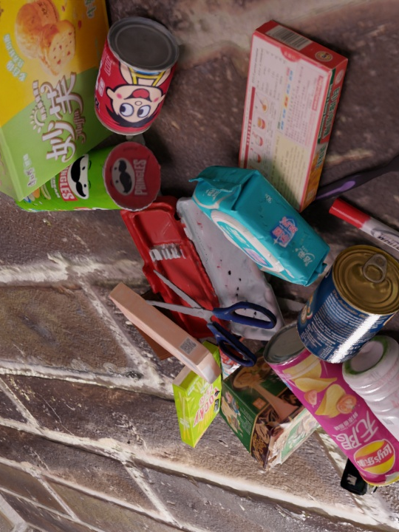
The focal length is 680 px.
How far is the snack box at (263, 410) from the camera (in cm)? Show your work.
Opposite edges: (229, 374), (293, 452)
Actual size ≈ 12.8 cm
Size in the image = √((293 - 229)² + (452 - 374)²) = 101 px
Depth = focal length × actual size / size in the image = 680 × 12.8 / 101 = 86.2 cm
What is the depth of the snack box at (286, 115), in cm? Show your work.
Opposite edges: (269, 20), (301, 210)
Actual size ≈ 16.7 cm
Size in the image = √((301 - 269)² + (210 - 20)²) = 193 px
Depth = focal length × actual size / size in the image = 680 × 16.7 / 193 = 58.8 cm
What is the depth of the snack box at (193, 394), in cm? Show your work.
Opposite edges: (207, 341), (192, 447)
Actual size ≈ 15.4 cm
Size in the image = √((207 - 192)² + (447 - 341)²) = 107 px
Depth = focal length × actual size / size in the image = 680 × 15.4 / 107 = 97.9 cm
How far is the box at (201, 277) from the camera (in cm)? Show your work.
Opposite edges: (152, 202), (268, 340)
Actual size ≈ 20.7 cm
Size in the image = √((268 - 152)² + (340 - 202)²) = 180 px
Depth = focal length × actual size / size in the image = 680 × 20.7 / 180 = 78.2 cm
